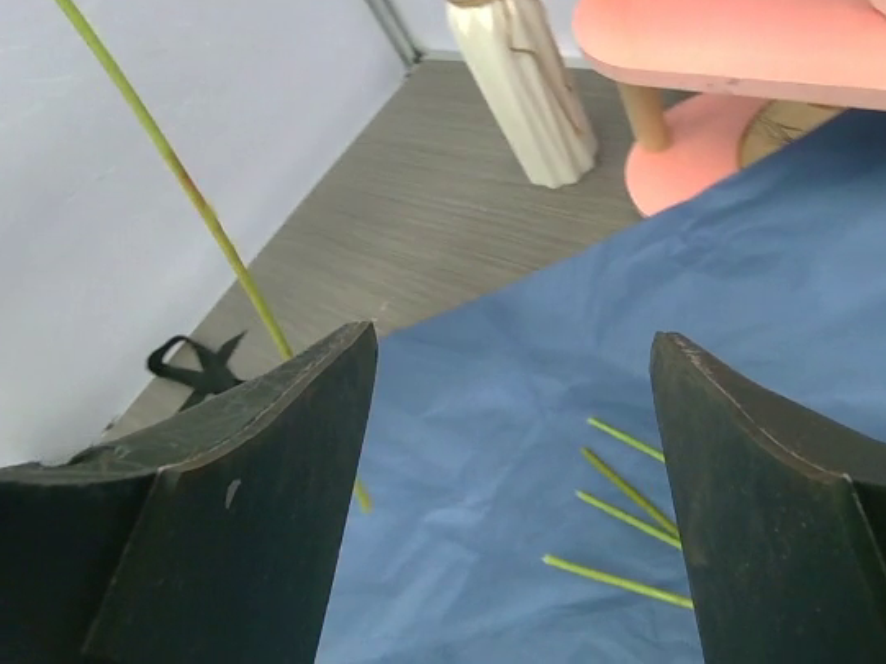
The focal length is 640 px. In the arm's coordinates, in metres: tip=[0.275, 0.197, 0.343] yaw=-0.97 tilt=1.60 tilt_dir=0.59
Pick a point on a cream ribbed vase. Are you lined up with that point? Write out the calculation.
Cream ribbed vase: pixel (498, 20)
Spot straight below the gripper: (722, 639)
Error right in the image ≈ -0.066 m
Error up in the image ≈ 0.406 m
Image right, in the arm's axes = (cos(yaw), sin(yaw)) = (cos(-0.97), sin(-0.97)) = (0.565, -0.825)
Image up, in the arm's axes = (-sin(yaw), cos(yaw)) = (0.825, 0.565)
Move = error right · image right + error up · image up = -0.066 · (0.565, -0.825) + 0.406 · (0.825, 0.565) = (0.298, 0.284) m
Goal = tip + move = (0.275, 0.197) + (0.298, 0.284) = (0.573, 0.481) m
Distance to move = √(0.298² + 0.284²) = 0.412 m
Lined up (within 0.02 m)? 0.412 ≥ 0.02, so no
